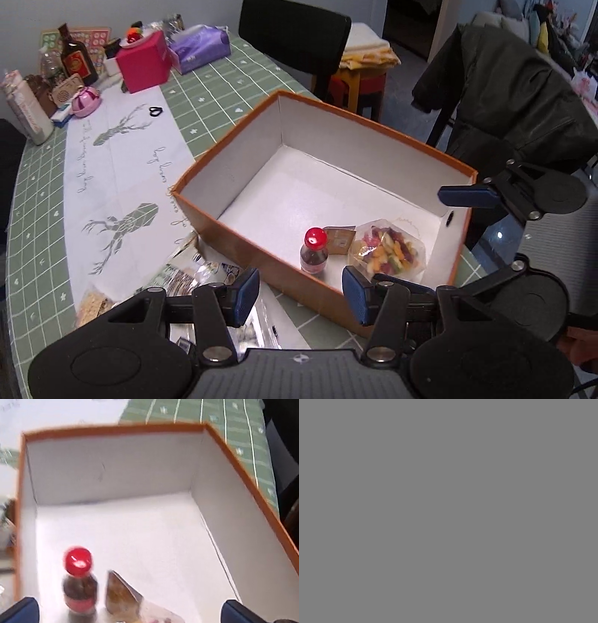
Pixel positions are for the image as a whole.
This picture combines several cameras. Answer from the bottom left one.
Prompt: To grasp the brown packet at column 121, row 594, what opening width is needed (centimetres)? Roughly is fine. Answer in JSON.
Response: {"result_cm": 3}

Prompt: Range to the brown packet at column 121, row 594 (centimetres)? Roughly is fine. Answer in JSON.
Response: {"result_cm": 25}

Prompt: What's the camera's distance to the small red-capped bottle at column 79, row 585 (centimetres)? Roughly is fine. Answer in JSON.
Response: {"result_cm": 25}

